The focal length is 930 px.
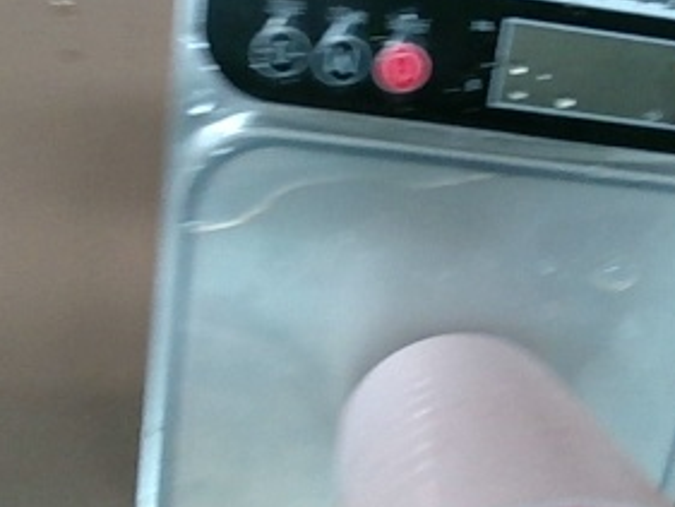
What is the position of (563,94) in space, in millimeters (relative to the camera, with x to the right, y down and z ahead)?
(54, -38, 223)

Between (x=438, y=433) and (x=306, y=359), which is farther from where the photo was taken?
(x=306, y=359)

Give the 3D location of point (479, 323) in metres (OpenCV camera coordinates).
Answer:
(0.036, 0.018, 0.237)

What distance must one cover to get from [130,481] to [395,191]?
0.431 feet

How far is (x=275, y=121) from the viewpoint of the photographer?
22.2 cm

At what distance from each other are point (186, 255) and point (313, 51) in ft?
0.189

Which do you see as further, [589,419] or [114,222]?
[114,222]

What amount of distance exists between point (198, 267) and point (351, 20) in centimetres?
7.0

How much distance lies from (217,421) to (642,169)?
0.126 meters

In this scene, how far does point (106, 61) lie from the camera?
23.8 cm

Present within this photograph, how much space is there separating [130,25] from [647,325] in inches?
5.99

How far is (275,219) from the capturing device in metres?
0.226

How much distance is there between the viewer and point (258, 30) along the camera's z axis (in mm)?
213

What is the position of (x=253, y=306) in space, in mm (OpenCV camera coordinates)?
(-21, 13, 233)

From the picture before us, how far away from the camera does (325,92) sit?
0.218 m

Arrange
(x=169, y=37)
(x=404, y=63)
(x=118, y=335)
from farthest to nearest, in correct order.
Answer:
(x=118, y=335) → (x=169, y=37) → (x=404, y=63)

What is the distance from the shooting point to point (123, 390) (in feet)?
0.902

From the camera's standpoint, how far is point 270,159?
222 mm

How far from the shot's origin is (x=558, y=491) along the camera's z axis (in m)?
0.170

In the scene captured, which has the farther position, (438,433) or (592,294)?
(592,294)

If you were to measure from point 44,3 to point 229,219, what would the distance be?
7.2 centimetres

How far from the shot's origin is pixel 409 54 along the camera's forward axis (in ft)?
0.708

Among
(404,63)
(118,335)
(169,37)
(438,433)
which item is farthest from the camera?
(118,335)
